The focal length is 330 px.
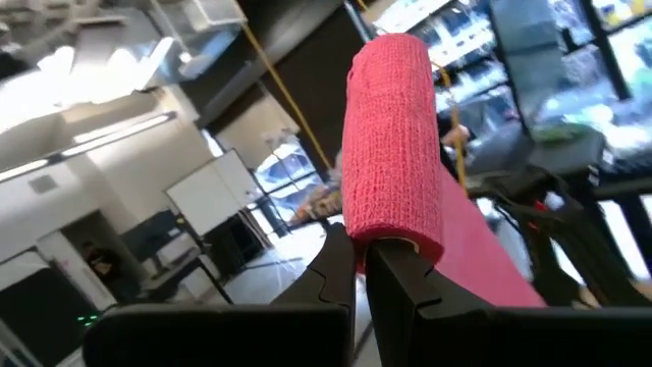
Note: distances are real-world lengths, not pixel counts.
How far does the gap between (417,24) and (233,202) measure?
132.35 inches

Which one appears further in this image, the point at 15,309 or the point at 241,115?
the point at 241,115

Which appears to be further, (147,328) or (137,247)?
(137,247)

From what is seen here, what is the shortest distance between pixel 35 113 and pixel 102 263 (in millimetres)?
1538

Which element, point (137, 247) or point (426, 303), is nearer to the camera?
point (426, 303)

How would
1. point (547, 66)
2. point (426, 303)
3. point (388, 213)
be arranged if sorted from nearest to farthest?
point (426, 303), point (388, 213), point (547, 66)

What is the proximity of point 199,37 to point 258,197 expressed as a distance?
7.999 ft

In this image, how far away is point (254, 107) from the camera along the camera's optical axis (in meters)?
4.548

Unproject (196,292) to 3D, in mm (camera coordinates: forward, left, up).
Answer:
(4080, 1656, -1313)

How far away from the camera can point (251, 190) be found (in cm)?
501.9

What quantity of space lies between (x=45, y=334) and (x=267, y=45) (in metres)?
3.483

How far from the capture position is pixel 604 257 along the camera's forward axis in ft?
1.451

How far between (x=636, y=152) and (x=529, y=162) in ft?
0.788

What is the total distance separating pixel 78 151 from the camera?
10.519 ft

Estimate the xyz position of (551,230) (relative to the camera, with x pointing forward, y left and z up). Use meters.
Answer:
(0.476, -0.326, -0.064)

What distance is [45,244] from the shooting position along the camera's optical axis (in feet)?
10.613

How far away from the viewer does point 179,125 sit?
4738 millimetres

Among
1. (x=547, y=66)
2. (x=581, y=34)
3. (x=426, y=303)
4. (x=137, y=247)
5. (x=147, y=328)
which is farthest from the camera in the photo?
(x=137, y=247)

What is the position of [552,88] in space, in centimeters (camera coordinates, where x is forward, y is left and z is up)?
(107.2, -73.8, 32.5)

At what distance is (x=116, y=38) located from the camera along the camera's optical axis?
2.608 m

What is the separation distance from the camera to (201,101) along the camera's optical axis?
4883mm

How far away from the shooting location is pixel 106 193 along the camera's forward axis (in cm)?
398.5

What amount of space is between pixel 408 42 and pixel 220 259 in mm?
5140
